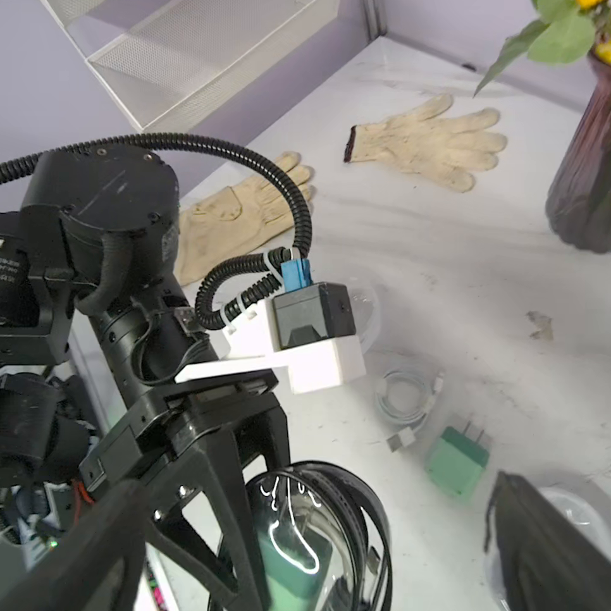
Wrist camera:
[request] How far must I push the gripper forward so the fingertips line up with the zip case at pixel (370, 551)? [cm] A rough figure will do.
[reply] That'd be 6 cm.
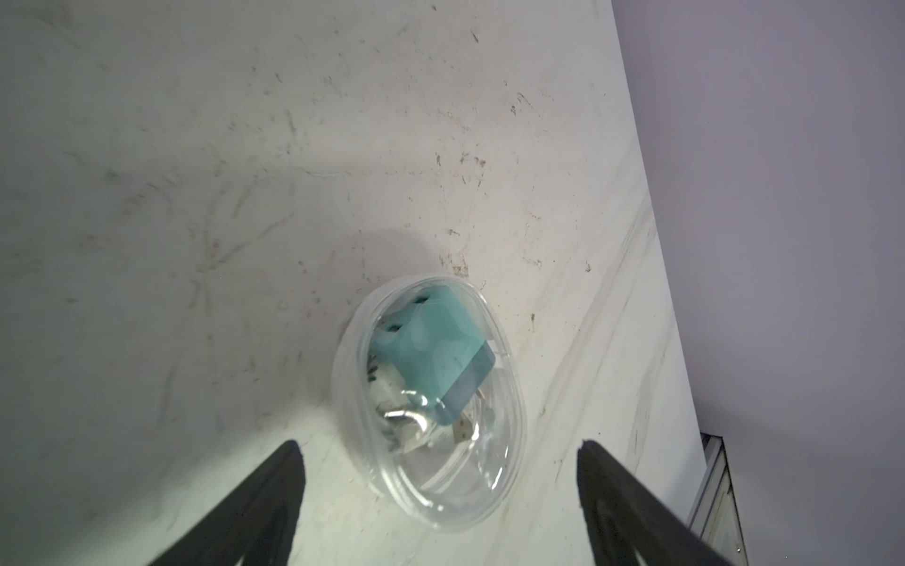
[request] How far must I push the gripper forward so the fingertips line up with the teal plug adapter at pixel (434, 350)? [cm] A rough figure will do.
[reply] That'd be 5 cm.
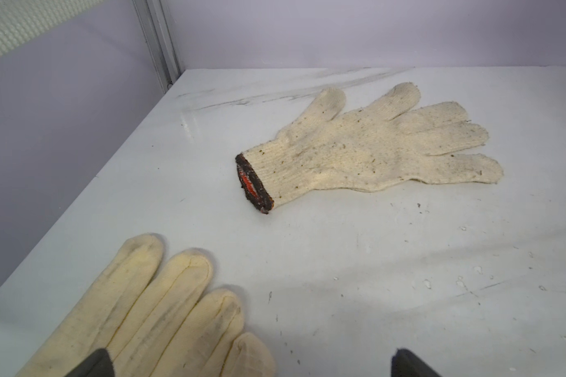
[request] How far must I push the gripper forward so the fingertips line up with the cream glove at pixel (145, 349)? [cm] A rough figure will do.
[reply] That'd be 5 cm.
